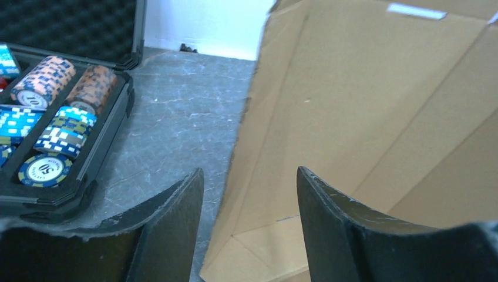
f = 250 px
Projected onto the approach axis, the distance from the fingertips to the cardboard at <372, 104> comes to 0.093m.
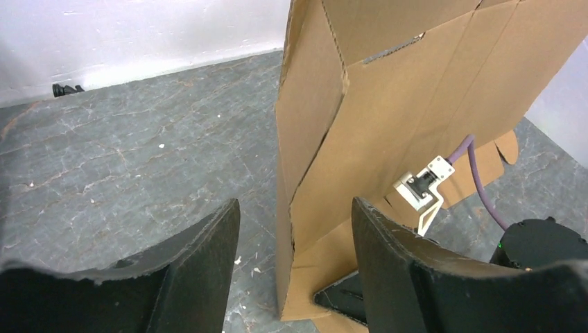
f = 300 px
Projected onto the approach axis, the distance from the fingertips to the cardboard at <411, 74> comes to 0.125m.
